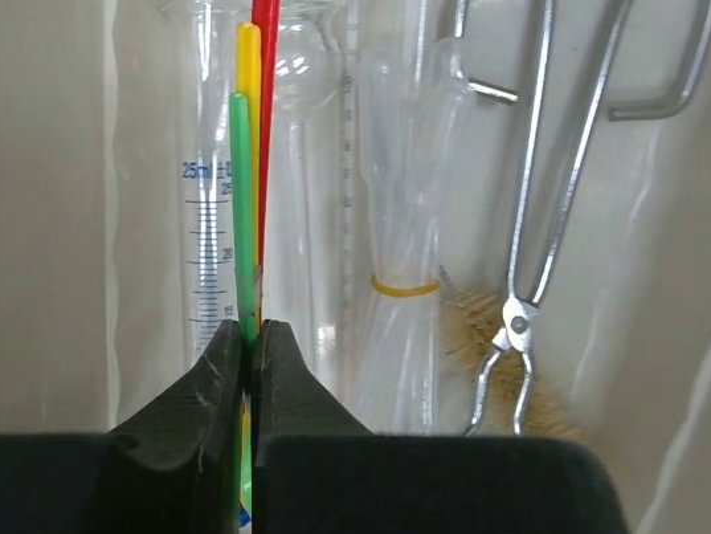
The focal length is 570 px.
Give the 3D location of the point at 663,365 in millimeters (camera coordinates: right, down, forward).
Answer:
(99, 32, 198)

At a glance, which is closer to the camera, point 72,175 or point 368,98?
point 72,175

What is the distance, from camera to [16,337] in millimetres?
122

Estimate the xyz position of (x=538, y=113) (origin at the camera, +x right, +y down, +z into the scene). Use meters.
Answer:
(0.057, -0.048, 0.188)

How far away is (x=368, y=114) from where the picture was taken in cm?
18.3

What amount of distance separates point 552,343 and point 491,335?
2.8cm

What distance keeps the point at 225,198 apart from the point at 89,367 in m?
0.067

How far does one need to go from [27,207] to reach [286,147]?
0.281 feet

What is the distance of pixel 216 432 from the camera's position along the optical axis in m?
0.076

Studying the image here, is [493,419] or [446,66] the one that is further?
[493,419]

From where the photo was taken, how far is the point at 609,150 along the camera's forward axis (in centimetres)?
19.4

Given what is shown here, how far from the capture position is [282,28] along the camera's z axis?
17.4 centimetres

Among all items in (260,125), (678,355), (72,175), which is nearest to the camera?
(260,125)

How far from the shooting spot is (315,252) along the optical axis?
0.652ft

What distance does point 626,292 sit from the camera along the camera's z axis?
0.210m

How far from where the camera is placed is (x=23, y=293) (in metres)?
0.124

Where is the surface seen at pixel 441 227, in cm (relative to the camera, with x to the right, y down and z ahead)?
(2.8, -1.4, 19.8)

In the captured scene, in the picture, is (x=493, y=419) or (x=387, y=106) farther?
(x=493, y=419)

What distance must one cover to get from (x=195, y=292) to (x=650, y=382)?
6.16 inches

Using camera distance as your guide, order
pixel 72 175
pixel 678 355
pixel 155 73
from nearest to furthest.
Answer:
pixel 72 175 → pixel 155 73 → pixel 678 355

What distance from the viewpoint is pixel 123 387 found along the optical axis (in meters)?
0.186

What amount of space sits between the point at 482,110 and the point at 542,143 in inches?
0.88

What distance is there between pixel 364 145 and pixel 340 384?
8.9 centimetres
